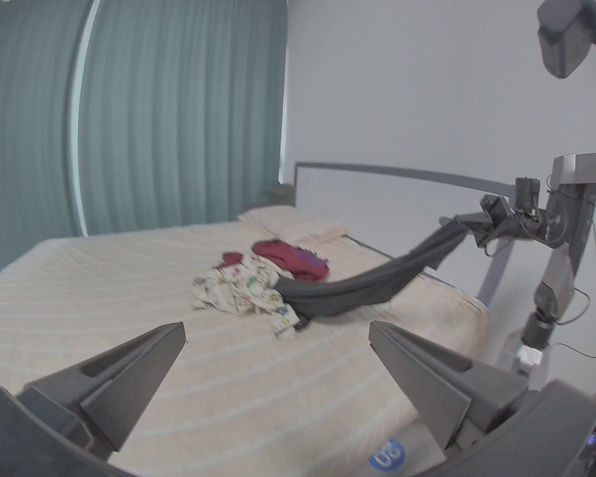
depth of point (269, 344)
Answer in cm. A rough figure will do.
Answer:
48 cm.
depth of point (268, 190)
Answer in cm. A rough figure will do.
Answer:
192 cm.
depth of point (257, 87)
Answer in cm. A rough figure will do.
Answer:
150 cm.
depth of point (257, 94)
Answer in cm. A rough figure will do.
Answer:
153 cm.
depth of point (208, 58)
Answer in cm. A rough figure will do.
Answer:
118 cm.
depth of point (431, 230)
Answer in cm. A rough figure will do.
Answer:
78 cm.
